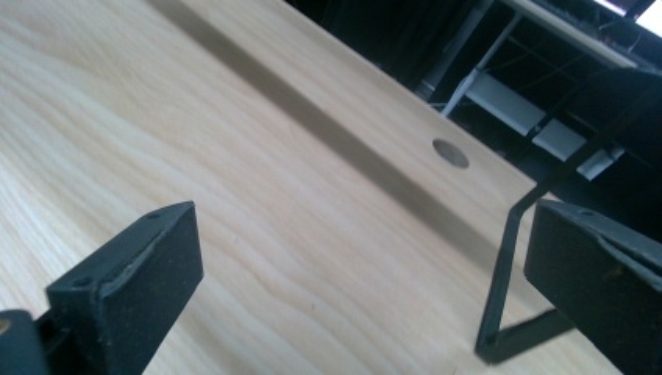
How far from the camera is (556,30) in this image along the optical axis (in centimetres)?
122.1

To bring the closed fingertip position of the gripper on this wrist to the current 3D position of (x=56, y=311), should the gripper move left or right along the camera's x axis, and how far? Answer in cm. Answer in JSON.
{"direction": "left", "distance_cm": 5.2}

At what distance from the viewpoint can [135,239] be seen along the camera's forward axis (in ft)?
0.223

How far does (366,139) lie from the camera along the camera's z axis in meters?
0.279

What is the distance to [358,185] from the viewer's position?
235 mm

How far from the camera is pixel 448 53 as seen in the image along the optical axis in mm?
1818

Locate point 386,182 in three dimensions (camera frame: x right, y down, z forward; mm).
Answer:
(42, -4, 252)

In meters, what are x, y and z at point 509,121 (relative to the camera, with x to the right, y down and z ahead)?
(0.873, -0.322, 1.644)

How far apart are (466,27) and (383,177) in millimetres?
1793

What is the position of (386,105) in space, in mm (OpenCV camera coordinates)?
(57, -83, 344)

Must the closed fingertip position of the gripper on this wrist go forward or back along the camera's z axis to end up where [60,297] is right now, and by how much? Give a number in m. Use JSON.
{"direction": "back", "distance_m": 0.060}

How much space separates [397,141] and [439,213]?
79 millimetres

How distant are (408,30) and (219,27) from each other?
5.929 feet

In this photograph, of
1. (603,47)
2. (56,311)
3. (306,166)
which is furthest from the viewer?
(603,47)

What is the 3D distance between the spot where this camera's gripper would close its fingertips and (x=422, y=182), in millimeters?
174

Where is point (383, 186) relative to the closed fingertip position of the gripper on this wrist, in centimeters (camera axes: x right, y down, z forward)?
(3.0, -0.7, 13.4)

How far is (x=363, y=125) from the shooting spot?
0.293m

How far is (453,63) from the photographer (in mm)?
1819

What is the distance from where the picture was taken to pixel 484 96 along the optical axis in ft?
5.523

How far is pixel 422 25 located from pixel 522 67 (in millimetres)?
566

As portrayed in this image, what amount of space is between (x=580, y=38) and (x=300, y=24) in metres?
1.257

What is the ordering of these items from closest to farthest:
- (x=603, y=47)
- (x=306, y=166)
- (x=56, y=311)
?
(x=56, y=311)
(x=306, y=166)
(x=603, y=47)

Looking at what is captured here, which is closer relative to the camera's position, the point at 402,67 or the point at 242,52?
the point at 242,52

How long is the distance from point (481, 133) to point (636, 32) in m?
0.732

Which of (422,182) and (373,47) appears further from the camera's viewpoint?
(373,47)

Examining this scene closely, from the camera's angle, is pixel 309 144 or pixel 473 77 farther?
pixel 473 77

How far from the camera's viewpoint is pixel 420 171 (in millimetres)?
284
